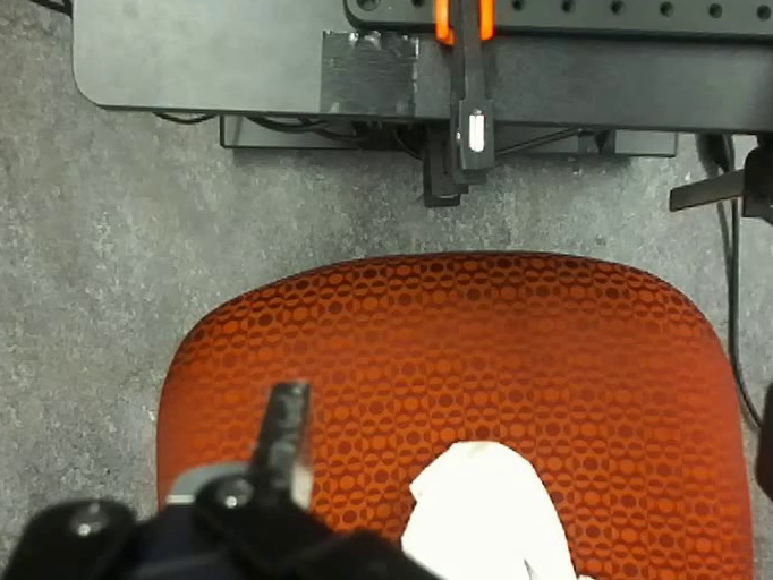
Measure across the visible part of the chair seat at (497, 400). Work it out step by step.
True size ≈ 50.3 cm
Edge pixels: (185, 338), (741, 449)
Size in the image = √((741 − 185)² + (449 − 338)²) = 567 px
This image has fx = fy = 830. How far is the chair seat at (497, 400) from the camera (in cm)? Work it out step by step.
Distance from the camera = focal length × true size / size in the image = 830 × 50.3 / 567 = 73.6 cm
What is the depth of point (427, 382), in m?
0.74
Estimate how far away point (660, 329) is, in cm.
73.1
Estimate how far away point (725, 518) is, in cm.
69.2
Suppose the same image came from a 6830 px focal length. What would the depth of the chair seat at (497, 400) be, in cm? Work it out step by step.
Distance from the camera = focal length × true size / size in the image = 6830 × 50.3 / 567 = 605.9 cm
